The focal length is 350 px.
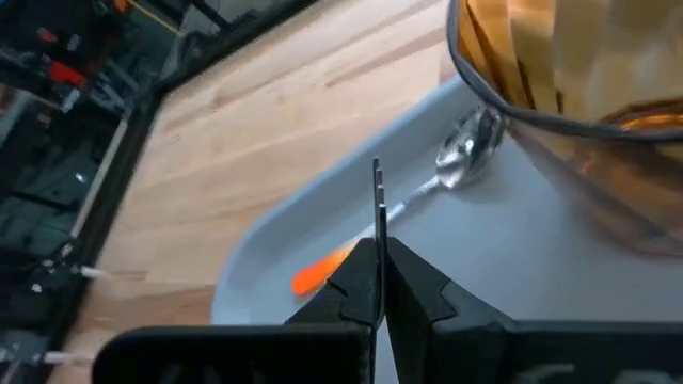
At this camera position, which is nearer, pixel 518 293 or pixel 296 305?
pixel 518 293

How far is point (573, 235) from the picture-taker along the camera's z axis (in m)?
0.156

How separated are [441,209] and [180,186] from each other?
0.348 m

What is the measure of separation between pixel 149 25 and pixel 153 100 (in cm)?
383.2

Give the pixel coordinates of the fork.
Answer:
[376, 197]

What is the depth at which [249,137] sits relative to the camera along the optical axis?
374mm

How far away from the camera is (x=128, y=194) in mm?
530

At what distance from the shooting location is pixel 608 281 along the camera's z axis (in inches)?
5.60

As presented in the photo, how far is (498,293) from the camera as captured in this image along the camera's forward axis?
0.165 m

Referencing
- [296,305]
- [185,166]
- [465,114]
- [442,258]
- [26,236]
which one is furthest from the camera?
[26,236]

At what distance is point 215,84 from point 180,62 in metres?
0.100

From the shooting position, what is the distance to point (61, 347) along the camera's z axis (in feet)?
1.484

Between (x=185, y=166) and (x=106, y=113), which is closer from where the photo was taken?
(x=185, y=166)

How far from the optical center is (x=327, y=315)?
0.060m

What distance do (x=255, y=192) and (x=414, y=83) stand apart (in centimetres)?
17.2

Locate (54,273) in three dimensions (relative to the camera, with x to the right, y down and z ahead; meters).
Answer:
(-0.413, 0.115, 0.483)

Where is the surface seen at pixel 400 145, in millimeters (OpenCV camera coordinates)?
(35, -31, 228)

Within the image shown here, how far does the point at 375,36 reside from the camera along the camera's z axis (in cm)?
30.9
